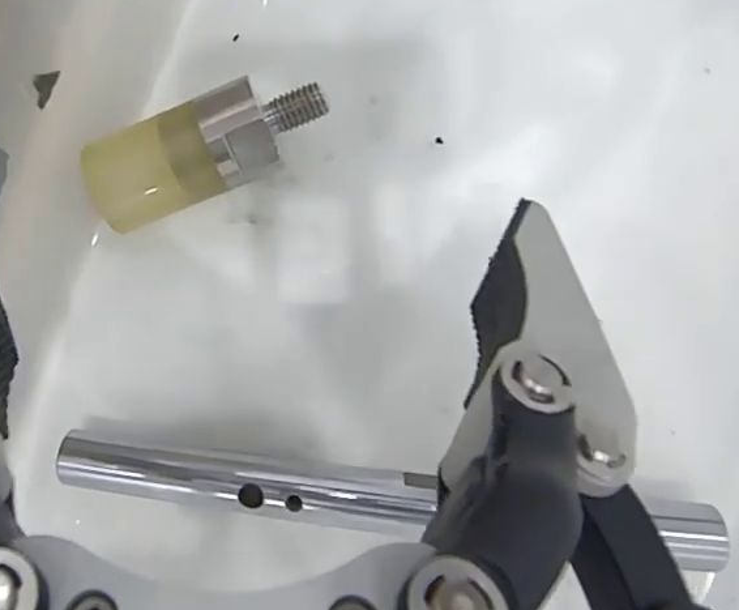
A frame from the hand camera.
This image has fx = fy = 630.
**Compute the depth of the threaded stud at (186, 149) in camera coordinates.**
144 mm or so.

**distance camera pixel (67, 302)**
Roughly 158 mm.

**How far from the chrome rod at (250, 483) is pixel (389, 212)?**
75 mm or so.

